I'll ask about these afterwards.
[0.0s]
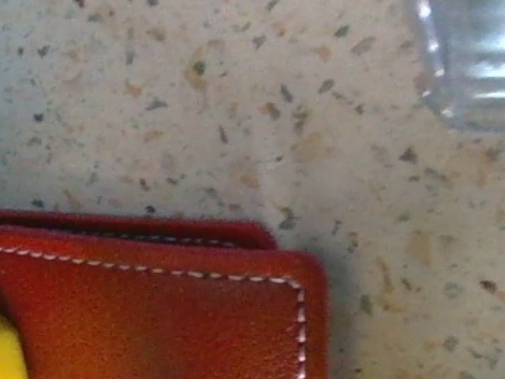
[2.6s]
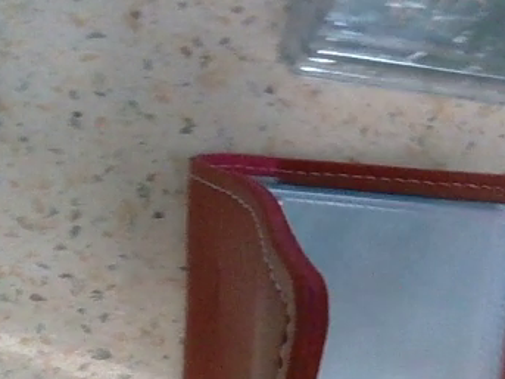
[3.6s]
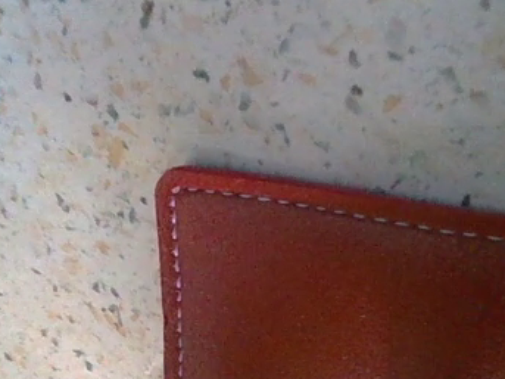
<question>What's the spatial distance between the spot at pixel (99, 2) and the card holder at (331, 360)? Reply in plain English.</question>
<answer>Around 68 mm, point to point.</answer>
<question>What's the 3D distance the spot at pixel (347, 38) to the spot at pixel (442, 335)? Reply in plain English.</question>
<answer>43 mm or so.</answer>
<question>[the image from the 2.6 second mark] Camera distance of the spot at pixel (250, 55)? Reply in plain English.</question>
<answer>132 mm, roughly.</answer>
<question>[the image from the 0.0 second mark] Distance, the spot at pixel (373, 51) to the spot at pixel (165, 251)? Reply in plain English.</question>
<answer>They're about 41 mm apart.</answer>
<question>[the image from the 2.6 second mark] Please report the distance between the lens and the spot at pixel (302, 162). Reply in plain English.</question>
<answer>Depth: 135 mm.</answer>
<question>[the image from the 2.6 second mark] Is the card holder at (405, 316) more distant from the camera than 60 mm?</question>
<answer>yes</answer>
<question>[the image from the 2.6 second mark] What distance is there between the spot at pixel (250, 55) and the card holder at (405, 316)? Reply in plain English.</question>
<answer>About 73 mm, straight-line.</answer>
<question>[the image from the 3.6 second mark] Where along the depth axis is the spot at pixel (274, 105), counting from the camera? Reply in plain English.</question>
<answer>It's 86 mm away.</answer>
